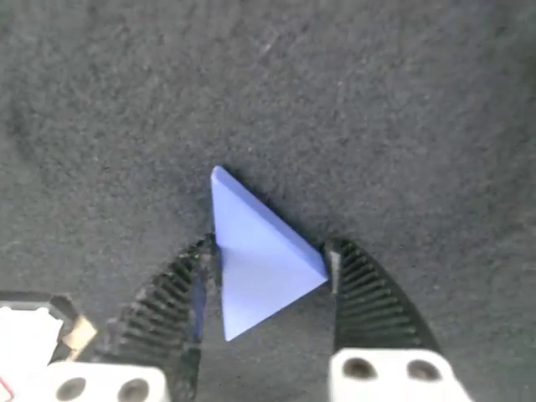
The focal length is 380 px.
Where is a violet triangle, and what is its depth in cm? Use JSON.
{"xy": [255, 251], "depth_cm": 12.5}
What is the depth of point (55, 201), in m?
0.13
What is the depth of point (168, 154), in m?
0.11
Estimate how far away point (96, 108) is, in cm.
10.6
